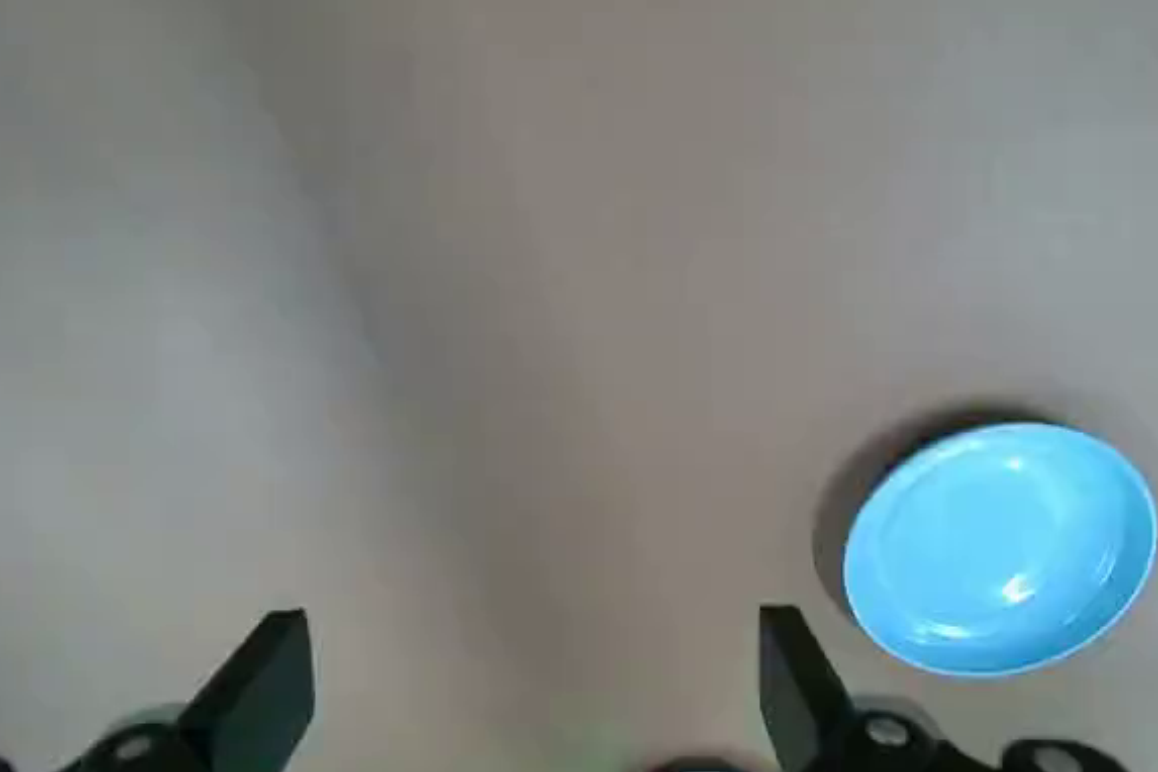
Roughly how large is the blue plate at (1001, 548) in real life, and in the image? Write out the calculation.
Actual size ~ 20.0 cm
Edge pixels: (847, 550), (1154, 550)
Size in the image = 1154 - 847 = 307 px
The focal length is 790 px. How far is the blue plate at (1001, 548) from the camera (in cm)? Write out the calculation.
Distance from the camera = focal length * actual size / size in the image = 790 * 20.0 / 307 = 51.5 cm
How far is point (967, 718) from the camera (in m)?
0.589
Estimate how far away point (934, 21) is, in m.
0.413
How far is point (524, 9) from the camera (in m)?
0.421
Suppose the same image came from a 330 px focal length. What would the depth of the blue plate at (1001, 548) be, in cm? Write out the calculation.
Distance from the camera = focal length * actual size / size in the image = 330 * 20.0 / 307 = 21.5 cm
